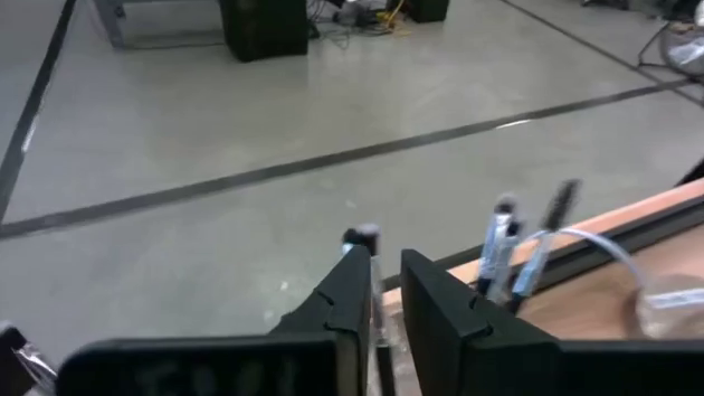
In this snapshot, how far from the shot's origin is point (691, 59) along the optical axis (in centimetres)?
225.6

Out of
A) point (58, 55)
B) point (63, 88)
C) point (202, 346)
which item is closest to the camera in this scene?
point (202, 346)

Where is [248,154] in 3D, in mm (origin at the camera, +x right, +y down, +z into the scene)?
(-453, -188, 1592)

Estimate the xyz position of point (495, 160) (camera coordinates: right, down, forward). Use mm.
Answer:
(670, -175, 1679)

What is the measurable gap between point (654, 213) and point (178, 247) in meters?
1.283

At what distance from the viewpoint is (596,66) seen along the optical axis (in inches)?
95.89

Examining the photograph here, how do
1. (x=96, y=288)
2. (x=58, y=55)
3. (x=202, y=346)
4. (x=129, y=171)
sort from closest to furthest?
(x=202, y=346), (x=96, y=288), (x=129, y=171), (x=58, y=55)

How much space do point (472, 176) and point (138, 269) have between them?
133.8 centimetres

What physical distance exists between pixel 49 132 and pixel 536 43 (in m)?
3.031

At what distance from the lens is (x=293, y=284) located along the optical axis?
1173 millimetres

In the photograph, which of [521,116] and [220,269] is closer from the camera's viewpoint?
[220,269]

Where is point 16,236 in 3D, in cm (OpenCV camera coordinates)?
(-114.8, 13.2, 123.8)

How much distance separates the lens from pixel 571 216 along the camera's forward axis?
4.793 feet

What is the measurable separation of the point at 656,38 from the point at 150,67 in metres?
3.382

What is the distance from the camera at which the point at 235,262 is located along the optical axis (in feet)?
4.001

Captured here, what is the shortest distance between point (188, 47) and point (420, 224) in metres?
1.866

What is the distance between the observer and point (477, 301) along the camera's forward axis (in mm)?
71

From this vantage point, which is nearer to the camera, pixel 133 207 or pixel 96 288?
pixel 96 288

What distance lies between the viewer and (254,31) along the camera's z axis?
2054 millimetres

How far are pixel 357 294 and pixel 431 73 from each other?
7.674 ft

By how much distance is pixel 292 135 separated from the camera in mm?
1707

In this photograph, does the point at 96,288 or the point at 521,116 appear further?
the point at 521,116

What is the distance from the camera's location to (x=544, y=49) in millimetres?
2574
